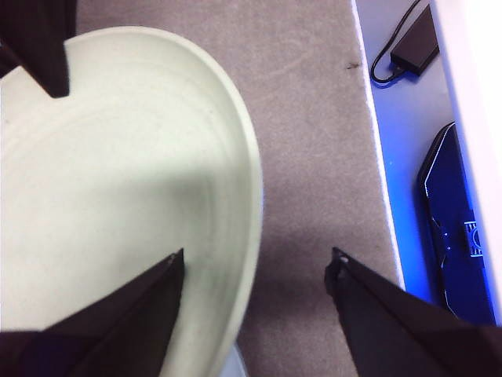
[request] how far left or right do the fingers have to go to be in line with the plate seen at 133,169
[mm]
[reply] left: 60
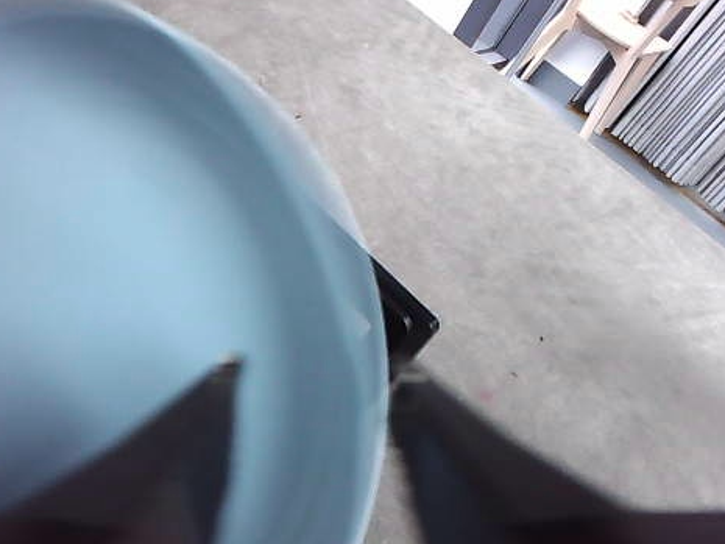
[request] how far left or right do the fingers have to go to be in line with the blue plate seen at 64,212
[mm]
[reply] left: 57
